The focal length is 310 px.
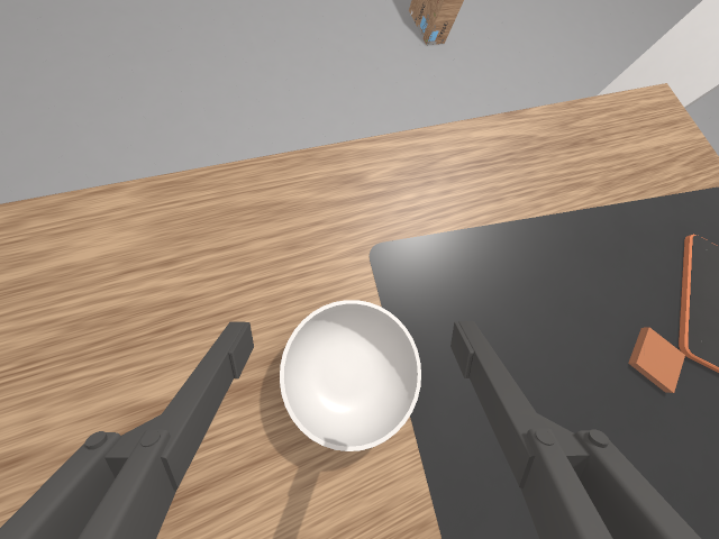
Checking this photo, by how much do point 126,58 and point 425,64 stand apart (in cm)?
126.2

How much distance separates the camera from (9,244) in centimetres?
24.1

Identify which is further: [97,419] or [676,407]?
[676,407]

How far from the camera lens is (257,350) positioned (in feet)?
0.826

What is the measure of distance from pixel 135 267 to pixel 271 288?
11.1 cm

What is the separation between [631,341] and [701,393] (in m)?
0.088

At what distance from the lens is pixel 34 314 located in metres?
0.230

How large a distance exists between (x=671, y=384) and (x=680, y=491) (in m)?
0.095

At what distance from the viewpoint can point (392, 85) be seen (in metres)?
1.390

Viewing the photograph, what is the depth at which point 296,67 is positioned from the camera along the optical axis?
51.89 inches

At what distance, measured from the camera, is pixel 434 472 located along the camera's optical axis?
0.250 m

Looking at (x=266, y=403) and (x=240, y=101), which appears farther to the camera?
(x=240, y=101)

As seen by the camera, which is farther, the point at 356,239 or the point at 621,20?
the point at 621,20

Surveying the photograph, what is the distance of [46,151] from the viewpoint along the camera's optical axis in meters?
1.023

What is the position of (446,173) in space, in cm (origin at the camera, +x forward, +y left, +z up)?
(34.0, -9.7, 10.7)

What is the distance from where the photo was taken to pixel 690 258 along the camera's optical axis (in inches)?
14.17

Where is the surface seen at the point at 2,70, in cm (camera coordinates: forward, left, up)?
(107.5, 125.7, 70.3)
